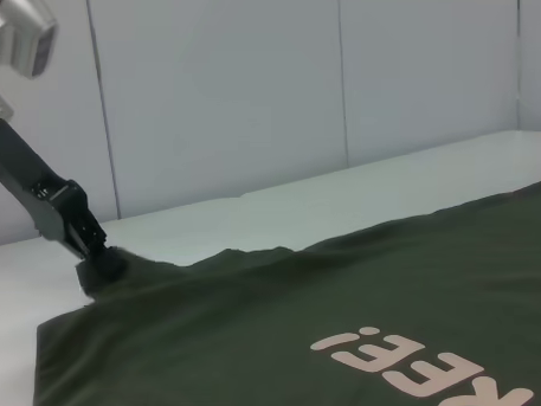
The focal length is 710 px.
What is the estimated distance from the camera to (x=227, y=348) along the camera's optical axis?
0.46 m

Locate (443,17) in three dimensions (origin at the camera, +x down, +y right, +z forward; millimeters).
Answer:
(-302, 280, 1183)

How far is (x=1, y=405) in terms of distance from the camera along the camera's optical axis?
42.7 cm

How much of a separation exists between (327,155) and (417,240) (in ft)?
1.47

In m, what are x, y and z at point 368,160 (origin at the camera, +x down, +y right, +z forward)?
(-0.068, 0.156, 1.144)

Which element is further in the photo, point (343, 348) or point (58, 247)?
point (58, 247)

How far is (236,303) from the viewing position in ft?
1.72

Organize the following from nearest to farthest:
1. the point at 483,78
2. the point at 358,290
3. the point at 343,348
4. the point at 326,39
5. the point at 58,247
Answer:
the point at 343,348
the point at 358,290
the point at 58,247
the point at 326,39
the point at 483,78

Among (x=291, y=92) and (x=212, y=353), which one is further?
(x=291, y=92)

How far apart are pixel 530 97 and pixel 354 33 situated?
0.38m

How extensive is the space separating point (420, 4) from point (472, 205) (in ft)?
1.63

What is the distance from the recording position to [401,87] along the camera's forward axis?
3.806ft

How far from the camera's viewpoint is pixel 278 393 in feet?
1.31

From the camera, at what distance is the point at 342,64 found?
3.589ft

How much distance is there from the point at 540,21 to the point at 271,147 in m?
0.54

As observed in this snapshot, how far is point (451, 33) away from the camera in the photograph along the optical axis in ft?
3.93

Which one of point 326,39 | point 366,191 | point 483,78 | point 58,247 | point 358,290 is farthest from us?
point 483,78

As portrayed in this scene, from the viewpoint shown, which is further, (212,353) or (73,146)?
(73,146)

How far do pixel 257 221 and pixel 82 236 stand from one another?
0.980ft

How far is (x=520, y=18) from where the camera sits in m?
1.26

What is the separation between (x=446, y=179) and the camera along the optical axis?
37.27 inches

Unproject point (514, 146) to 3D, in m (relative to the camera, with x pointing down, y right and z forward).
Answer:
(-0.089, 0.383, 1.143)

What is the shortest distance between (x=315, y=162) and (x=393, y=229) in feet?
1.36
